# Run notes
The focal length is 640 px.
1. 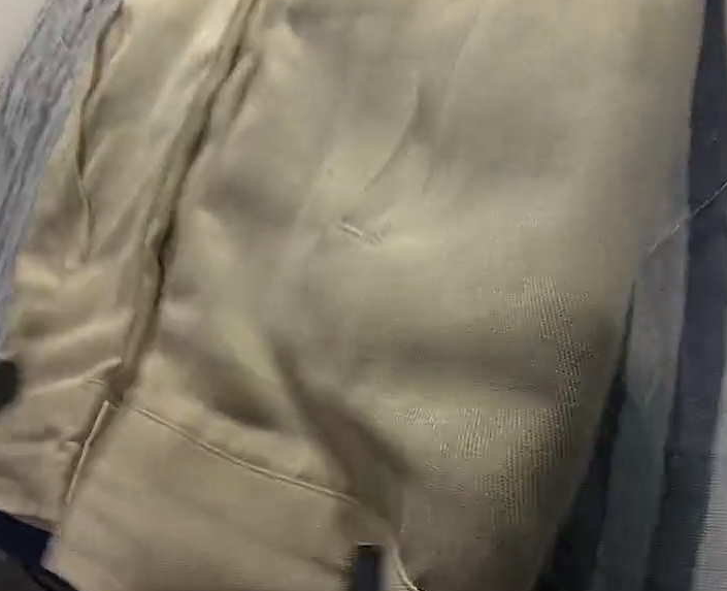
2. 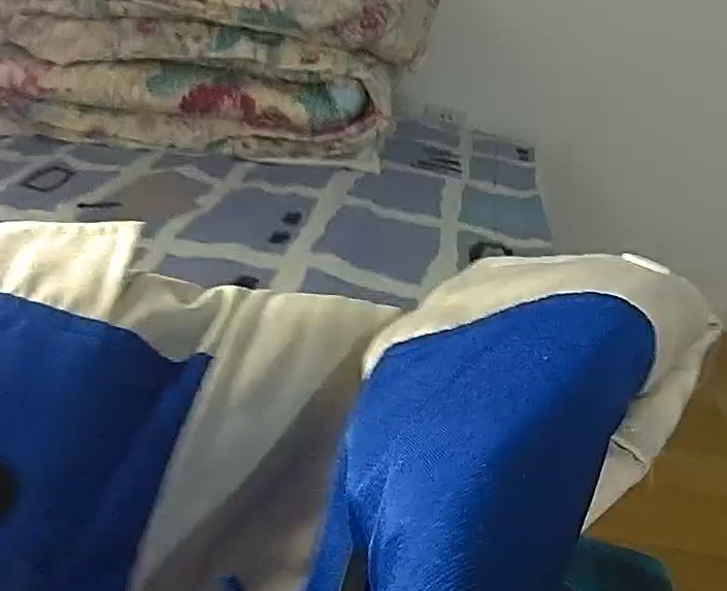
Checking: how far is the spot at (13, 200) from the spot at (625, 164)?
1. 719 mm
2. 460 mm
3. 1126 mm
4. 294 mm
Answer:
3.
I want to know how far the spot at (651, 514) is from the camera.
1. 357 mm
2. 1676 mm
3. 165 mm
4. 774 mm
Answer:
4.
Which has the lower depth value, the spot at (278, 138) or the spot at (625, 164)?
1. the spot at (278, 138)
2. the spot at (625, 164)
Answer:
1.
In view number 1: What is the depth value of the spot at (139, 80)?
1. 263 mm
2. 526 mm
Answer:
1.
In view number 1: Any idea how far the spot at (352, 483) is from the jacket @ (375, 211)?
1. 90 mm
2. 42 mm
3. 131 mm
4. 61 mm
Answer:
4.
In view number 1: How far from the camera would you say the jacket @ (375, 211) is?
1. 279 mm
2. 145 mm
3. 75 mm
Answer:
2.
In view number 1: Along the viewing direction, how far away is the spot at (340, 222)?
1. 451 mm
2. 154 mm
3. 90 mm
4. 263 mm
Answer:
2.
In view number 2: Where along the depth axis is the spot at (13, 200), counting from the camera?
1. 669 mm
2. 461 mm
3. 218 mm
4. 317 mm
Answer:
1.
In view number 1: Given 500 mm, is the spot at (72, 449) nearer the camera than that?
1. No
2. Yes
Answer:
2.
